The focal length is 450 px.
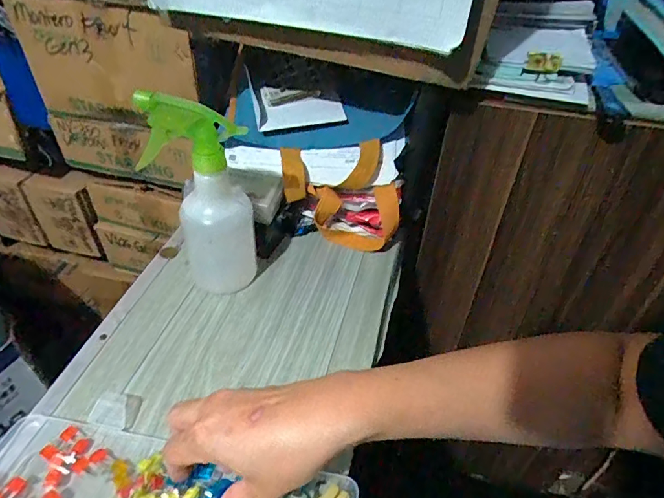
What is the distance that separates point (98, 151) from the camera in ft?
2.364

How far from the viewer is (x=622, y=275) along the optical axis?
24.58 inches

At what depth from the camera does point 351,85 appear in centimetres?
50.6

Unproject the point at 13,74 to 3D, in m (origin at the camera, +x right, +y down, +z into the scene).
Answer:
(-0.478, -0.262, 0.679)

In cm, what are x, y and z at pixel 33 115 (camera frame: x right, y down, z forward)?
(-47.7, -21.4, 72.3)

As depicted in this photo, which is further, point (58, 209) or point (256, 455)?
point (58, 209)

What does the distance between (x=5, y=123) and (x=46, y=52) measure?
19.8cm

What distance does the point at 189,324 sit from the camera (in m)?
0.453

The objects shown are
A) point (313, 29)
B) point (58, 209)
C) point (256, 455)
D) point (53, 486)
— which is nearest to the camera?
point (256, 455)

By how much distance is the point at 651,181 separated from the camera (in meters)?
0.517

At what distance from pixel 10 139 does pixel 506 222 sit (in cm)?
80.4

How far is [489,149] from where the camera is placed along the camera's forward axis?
535 mm

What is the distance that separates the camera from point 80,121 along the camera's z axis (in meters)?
0.686

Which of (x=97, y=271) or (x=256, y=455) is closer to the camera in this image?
(x=256, y=455)

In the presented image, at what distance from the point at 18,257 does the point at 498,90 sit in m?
1.090

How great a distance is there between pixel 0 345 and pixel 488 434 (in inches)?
36.50

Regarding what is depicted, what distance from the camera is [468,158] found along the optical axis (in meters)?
0.554

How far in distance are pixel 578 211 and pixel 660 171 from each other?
0.102 meters

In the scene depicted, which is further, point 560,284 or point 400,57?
point 560,284

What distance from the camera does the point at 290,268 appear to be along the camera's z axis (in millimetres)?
515

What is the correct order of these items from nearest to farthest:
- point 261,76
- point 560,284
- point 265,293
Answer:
point 265,293 < point 261,76 < point 560,284

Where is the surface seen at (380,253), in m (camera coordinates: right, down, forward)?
(0.058, 0.005, 0.536)

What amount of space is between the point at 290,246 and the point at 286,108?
0.161 m
